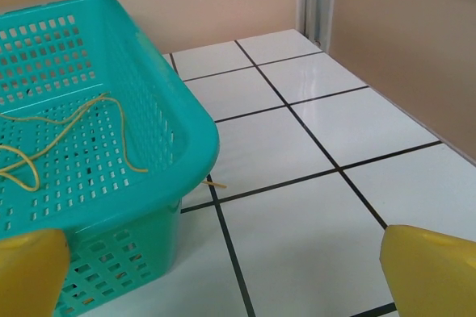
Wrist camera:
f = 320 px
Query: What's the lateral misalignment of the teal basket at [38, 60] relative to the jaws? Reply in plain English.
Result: The horizontal offset in the image from the tool tip to the teal basket is 8.4 inches left.
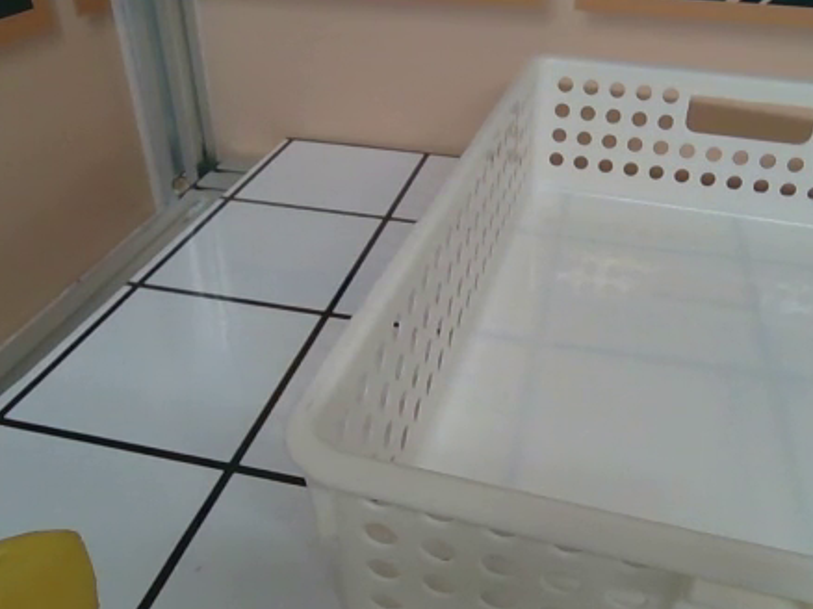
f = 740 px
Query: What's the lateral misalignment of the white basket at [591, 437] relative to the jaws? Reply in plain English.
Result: The horizontal offset in the image from the tool tip to the white basket is 2.1 inches right.
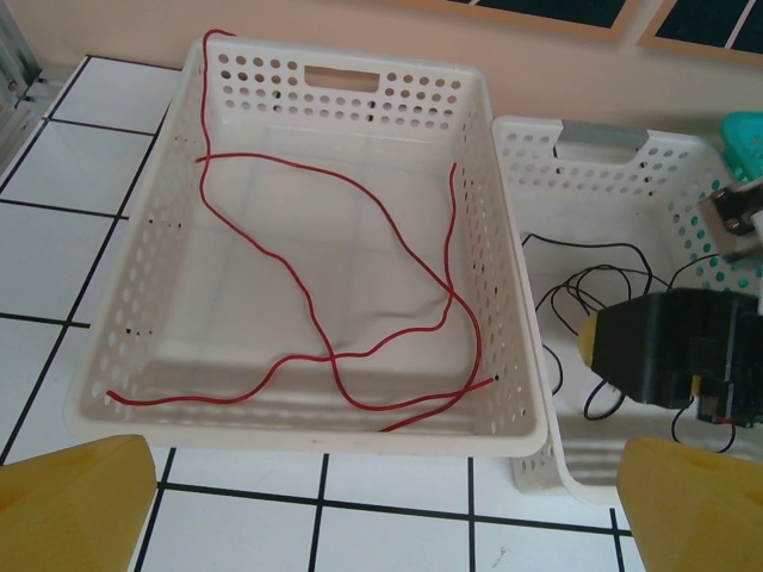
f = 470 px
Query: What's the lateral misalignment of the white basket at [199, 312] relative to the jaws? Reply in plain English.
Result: The horizontal offset in the image from the tool tip to the white basket at [199, 312] is 5.4 inches left.
